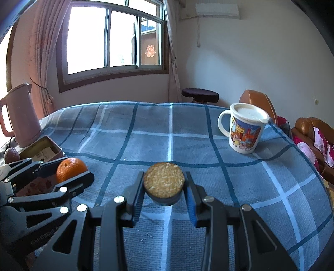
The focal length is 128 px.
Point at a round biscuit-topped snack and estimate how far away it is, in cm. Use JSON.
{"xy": [164, 180], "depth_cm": 10.0}
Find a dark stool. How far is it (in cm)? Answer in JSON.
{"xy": [199, 94], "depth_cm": 179.4}
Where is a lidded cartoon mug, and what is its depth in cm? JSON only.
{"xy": [244, 129], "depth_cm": 22.4}
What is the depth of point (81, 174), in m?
0.116
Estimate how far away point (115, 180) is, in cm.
19.9
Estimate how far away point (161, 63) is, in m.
1.977
